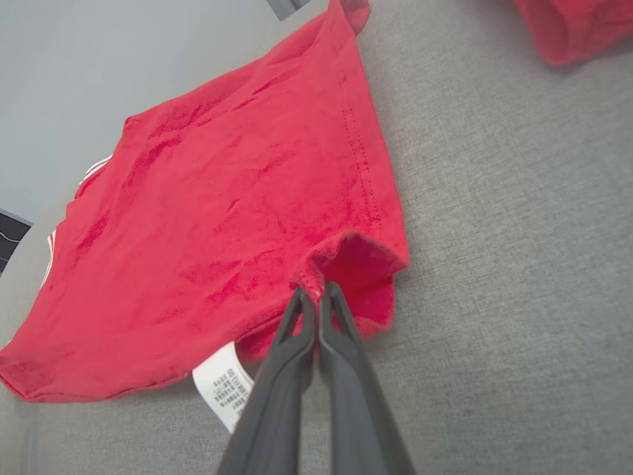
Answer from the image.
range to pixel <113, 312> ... 10 in
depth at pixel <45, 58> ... 26 in
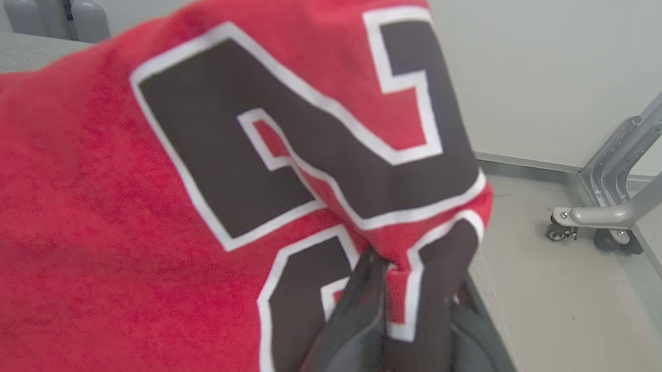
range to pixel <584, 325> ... 25 in
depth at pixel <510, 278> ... 26 in
